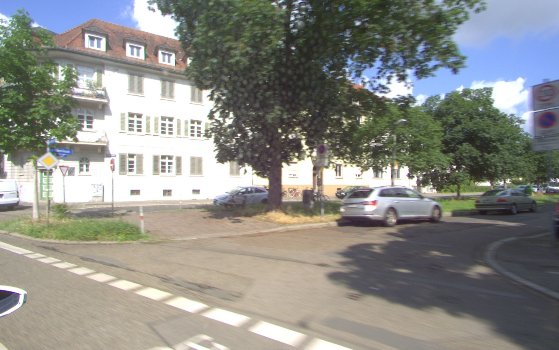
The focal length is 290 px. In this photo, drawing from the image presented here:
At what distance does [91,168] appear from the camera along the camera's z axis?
22.8 meters

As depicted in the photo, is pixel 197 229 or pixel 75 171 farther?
pixel 75 171

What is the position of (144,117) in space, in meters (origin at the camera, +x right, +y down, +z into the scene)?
(-11.61, -5.16, 24.57)

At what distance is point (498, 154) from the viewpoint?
22.8 metres

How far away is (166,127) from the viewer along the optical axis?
30058 millimetres

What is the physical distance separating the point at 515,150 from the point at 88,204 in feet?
120

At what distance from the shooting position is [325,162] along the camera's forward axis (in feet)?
38.9

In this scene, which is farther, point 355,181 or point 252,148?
point 355,181

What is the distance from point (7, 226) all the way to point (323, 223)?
10964mm

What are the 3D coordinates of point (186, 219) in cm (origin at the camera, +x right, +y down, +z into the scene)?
(-383, 154, 1172)

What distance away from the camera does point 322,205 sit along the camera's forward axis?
17156 mm

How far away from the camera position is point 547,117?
265 inches

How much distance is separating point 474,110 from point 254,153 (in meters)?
19.1

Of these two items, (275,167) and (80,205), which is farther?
(80,205)

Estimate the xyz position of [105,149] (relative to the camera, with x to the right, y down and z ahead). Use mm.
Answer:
(-14060, -2414, 23106)

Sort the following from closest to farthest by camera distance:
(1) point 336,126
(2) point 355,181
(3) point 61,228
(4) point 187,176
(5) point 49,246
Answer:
(5) point 49,246 < (3) point 61,228 < (1) point 336,126 < (4) point 187,176 < (2) point 355,181

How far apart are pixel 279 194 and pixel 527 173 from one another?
30.5 m

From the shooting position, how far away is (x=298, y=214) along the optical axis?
1239 cm

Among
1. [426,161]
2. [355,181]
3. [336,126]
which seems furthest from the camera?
[355,181]

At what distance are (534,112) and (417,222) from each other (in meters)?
5.62

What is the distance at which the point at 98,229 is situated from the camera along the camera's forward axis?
320 inches

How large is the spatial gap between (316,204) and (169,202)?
12.0 meters

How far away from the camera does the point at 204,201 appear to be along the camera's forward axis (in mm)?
23902
